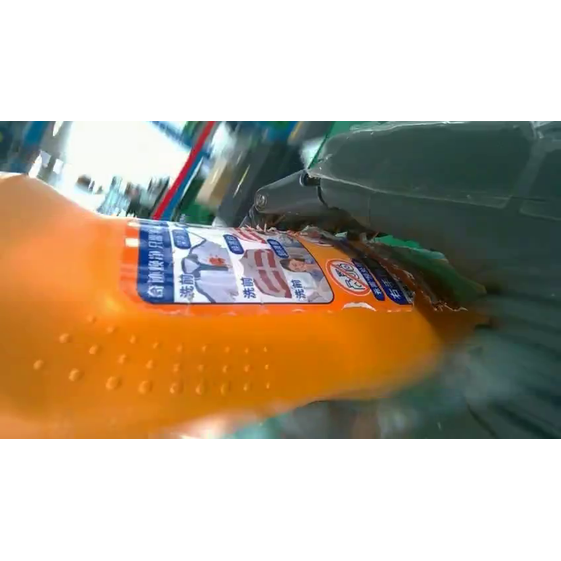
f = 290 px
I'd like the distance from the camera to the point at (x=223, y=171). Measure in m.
0.915 m
